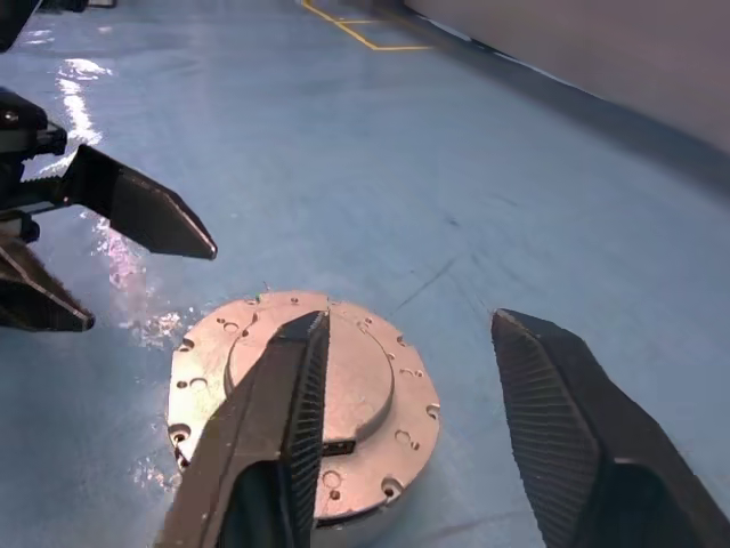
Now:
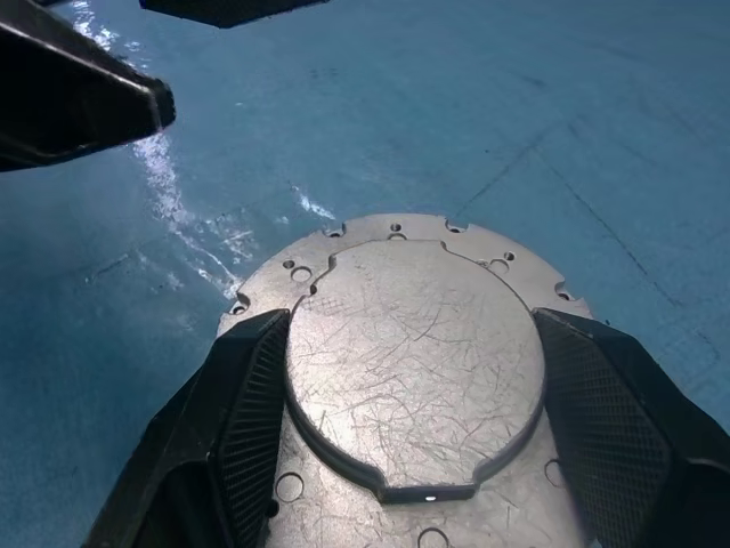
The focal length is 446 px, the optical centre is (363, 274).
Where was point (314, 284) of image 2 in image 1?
moved
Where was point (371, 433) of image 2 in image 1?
hidden
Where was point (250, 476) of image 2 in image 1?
on the gripper
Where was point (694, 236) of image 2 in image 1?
hidden
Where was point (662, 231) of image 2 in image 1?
hidden
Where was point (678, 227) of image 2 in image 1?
hidden
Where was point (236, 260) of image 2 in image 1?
hidden
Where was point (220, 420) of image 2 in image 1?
on the gripper
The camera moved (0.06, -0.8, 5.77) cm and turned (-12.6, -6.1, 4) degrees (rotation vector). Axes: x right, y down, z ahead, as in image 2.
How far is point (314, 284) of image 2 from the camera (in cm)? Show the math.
Same point in image 1: it moved, so can't triangulate
Depth by eye ≈ 10.7 cm
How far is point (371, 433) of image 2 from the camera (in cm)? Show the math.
Same point in image 1: hidden, so can't triangulate
Depth by eye ≈ 8.1 cm
